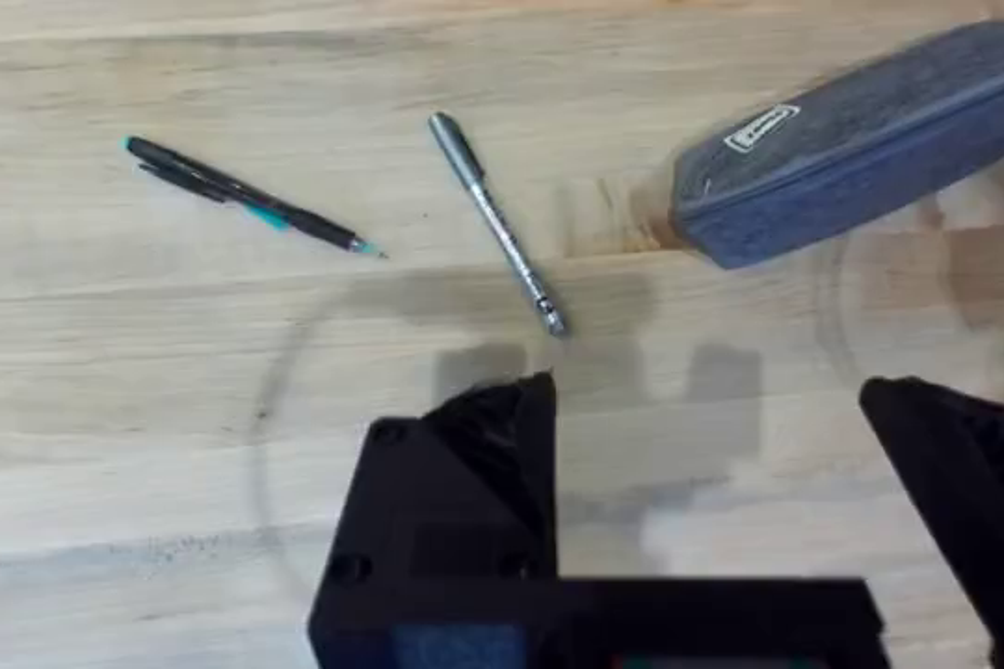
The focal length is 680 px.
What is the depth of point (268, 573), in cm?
38.1
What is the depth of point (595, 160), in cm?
39.7
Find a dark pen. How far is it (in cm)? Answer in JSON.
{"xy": [248, 192], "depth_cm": 37.3}
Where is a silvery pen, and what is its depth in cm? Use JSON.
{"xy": [499, 222], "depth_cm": 38.6}
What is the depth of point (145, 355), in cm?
37.3
